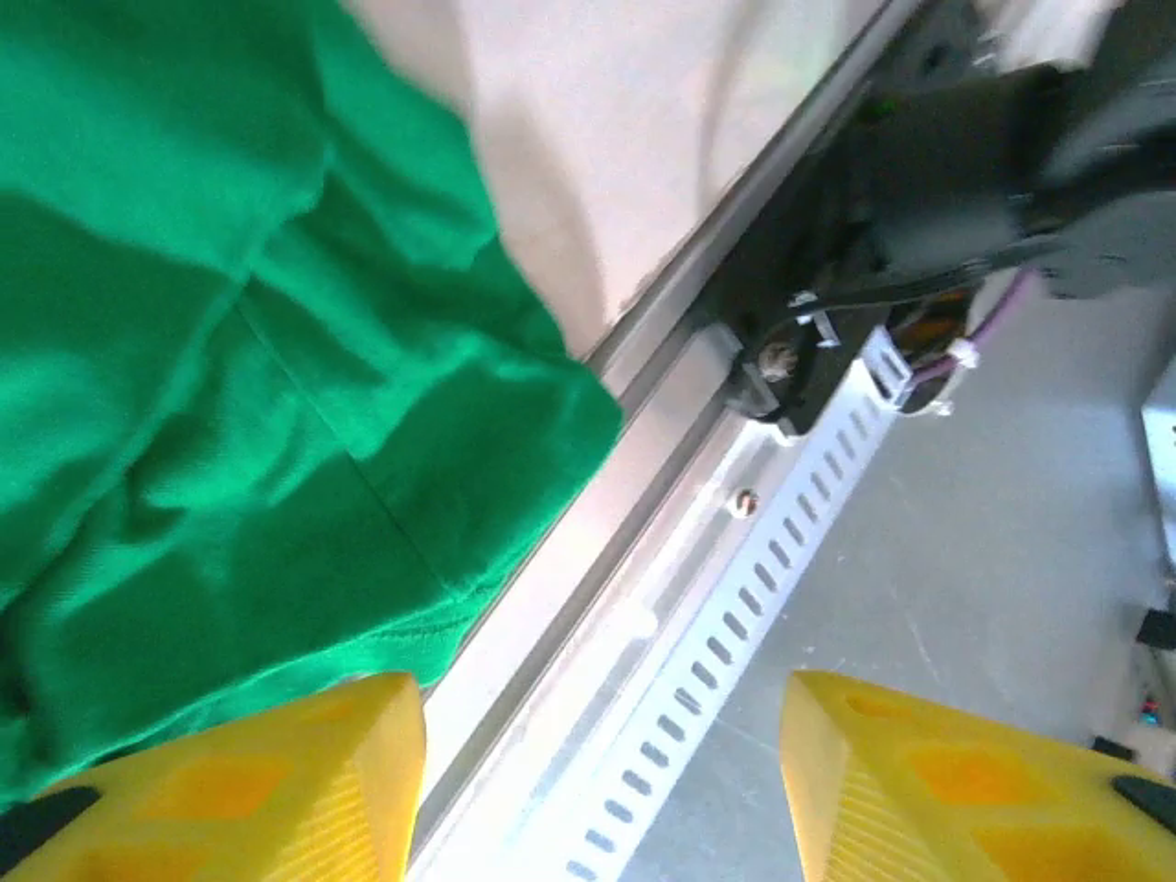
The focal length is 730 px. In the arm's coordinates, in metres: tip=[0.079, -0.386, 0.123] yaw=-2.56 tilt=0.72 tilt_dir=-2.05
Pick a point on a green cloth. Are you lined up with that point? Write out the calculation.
Green cloth: at (300, 414)
Spot straight below the gripper: (349, 550)
Gap right in the picture ≈ -0.010 m
Gap up in the picture ≈ 0.034 m
Picture right, in the arm's axes = (cos(yaw), sin(yaw)) = (cos(-2.56), sin(-2.56)) = (-0.836, -0.549)
Picture up, in the arm's axes = (-sin(yaw), cos(yaw)) = (0.549, -0.836)
Move = gap right × picture right + gap up × picture up = -0.010 × (-0.836, -0.549) + 0.034 × (0.549, -0.836) = (0.027, -0.023) m
Target = tip + move = (0.079, -0.386) + (0.027, -0.023) = (0.106, -0.409) m
Length of the move = √(0.027² + (-0.023)²) = 0.035 m
Lined up (within 0.02 m)? 0.035 ≥ 0.02, so no
